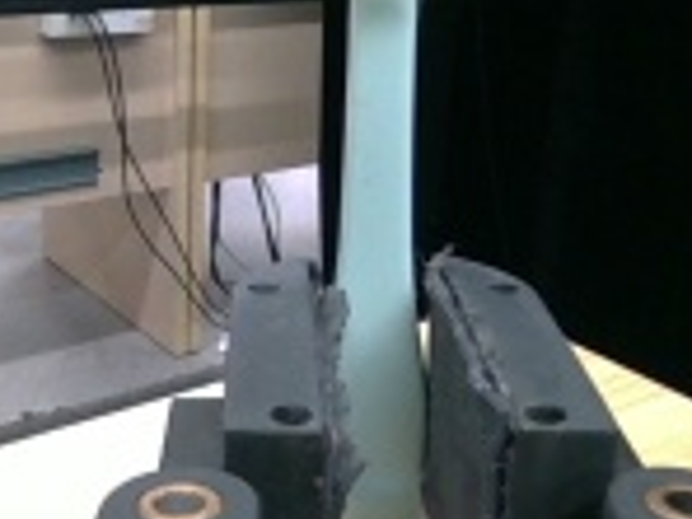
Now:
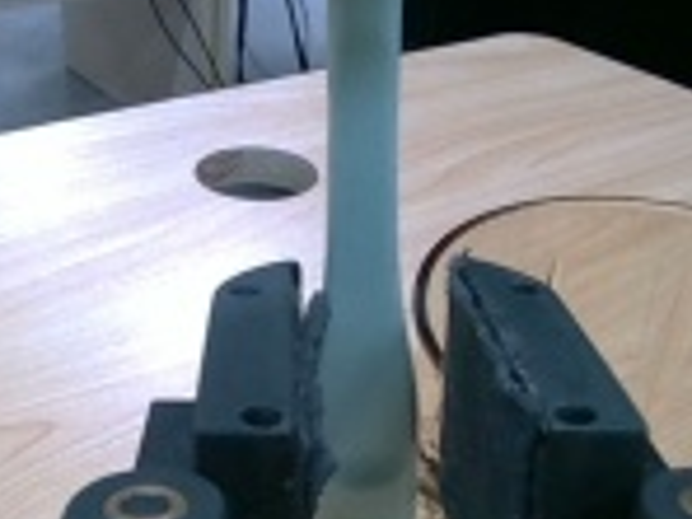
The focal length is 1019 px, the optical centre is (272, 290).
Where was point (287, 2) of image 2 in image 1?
[259, 200]
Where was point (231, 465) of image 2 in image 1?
on the gripper
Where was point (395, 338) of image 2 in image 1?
moved
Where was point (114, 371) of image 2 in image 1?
out of view
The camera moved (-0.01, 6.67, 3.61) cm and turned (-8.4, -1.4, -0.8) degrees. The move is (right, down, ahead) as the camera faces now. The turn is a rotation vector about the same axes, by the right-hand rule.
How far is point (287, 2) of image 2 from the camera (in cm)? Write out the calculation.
Match in image 1: (259, 200)
Lens distortion: small
With the camera's turn undone = (259, 200) rotated by (8.4, 1.4, 0.8) degrees = (286, 46)
Shift in y = 46 - 2 = 44 px
Pixels from centre = 46 - 290 = -244 px
Depth = (focal length · move down - pixels from centre · move ahead) / shift = (1019 · 6.67 - (-244) · 3.61) / 44 = (6796.73 - (-880.84)) / 44 = 7677.57 / 44 = 174.5 cm
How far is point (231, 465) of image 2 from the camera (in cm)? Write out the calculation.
Match in image 1: it moves with the camera, so can't triangulate
Estimated depth ≈ 7.6 cm
